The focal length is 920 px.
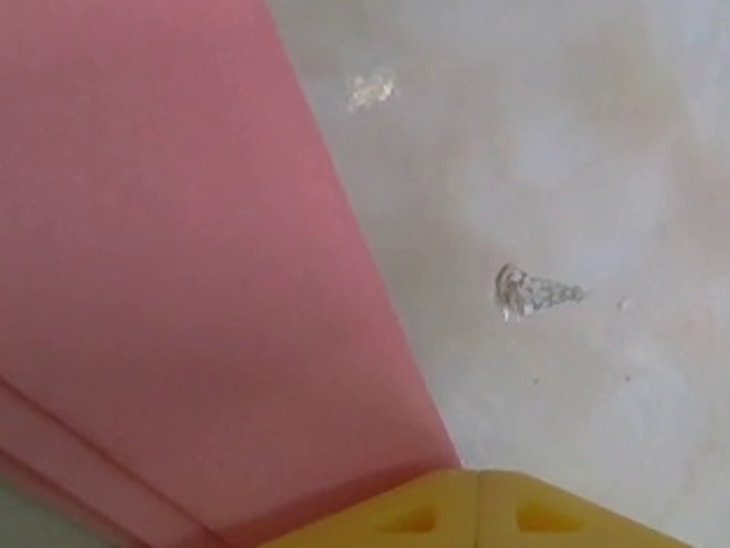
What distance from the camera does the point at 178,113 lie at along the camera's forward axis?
7.9cm

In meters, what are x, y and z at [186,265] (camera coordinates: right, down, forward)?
(-0.015, -0.001, 0.080)

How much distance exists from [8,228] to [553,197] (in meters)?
0.057

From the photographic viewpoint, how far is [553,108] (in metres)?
0.103

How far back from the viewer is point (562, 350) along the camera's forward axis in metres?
0.105

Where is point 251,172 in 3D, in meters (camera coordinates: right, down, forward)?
(-0.010, -0.009, 0.083)

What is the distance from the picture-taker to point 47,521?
0.079m

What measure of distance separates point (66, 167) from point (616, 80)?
0.211 ft

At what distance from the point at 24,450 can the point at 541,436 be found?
0.054 metres

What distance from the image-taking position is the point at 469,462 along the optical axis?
3.91 inches

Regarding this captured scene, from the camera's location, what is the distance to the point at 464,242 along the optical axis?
9.8 cm

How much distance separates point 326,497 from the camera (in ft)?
0.290

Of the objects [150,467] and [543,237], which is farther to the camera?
[543,237]

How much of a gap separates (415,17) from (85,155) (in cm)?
3.7

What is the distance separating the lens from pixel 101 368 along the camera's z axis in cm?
7.7

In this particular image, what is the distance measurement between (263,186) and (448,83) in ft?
0.081

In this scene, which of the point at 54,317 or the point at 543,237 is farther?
the point at 543,237

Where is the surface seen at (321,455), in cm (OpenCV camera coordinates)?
(-0.4, 1.7, 8.8)

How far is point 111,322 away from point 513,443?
47mm

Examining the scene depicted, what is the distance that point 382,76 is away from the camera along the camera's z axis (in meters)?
0.092

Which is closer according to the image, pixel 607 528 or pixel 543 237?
pixel 607 528
